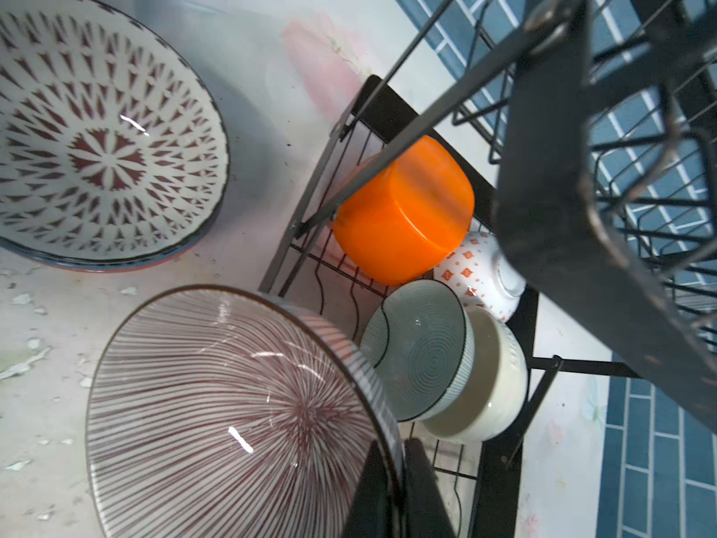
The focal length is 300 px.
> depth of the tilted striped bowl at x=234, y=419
~135 millimetres.
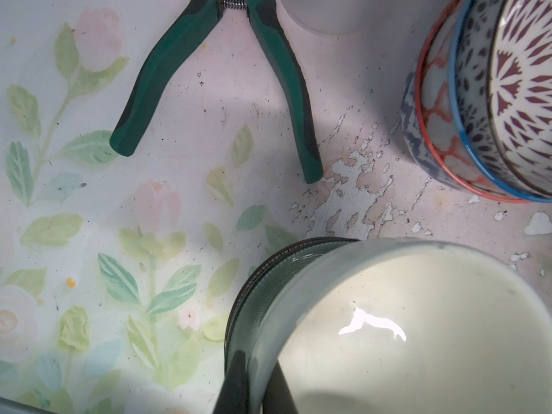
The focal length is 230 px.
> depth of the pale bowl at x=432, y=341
~116 millimetres.
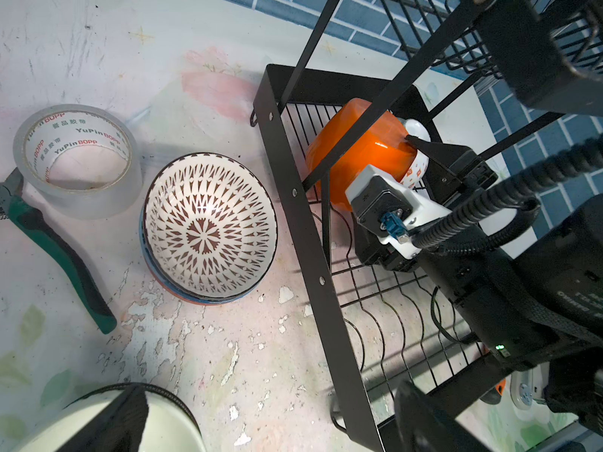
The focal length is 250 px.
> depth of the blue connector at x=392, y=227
~214 millimetres.
